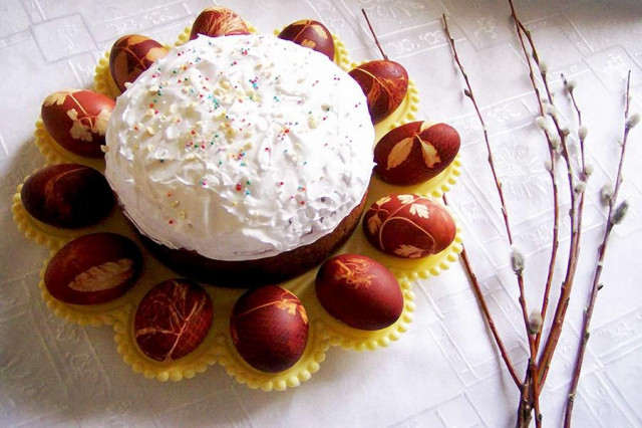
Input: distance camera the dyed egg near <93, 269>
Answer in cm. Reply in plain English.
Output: The dyed egg near <93, 269> has a depth from the camera of 54.8 cm.
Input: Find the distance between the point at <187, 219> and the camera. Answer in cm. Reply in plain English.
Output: From the viewpoint of this photo, the point at <187, 219> is 52.7 cm away.
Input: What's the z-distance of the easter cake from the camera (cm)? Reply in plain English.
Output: The easter cake sits 52.8 cm from the camera.
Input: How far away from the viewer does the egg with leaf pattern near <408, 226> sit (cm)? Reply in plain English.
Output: From the viewpoint of this photo, the egg with leaf pattern near <408, 226> is 56.3 cm away.
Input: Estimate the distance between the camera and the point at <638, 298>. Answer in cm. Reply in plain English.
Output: The point at <638, 298> is at a depth of 63.8 cm.
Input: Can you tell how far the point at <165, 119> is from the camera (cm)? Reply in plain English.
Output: From the viewpoint of this photo, the point at <165, 119> is 53.8 cm away.
